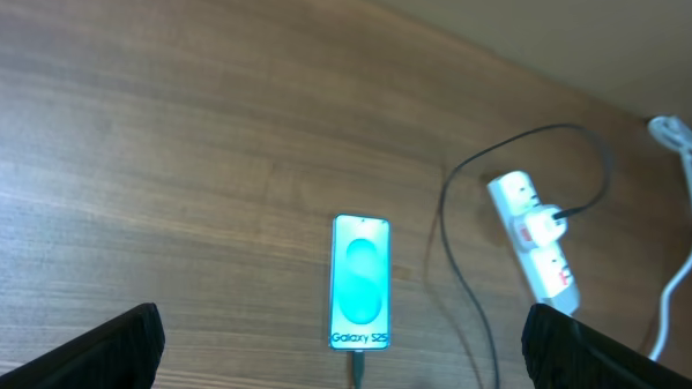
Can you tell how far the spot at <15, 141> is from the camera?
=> 0.340 m
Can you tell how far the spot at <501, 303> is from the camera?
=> 0.498 m
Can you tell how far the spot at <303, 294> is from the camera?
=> 0.402 m
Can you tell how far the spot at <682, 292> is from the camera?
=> 0.651 m
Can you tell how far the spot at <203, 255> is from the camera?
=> 0.375 m
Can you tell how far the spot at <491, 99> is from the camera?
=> 0.597 m
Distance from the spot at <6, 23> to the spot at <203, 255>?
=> 0.298 m
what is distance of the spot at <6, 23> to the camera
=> 0.363 m
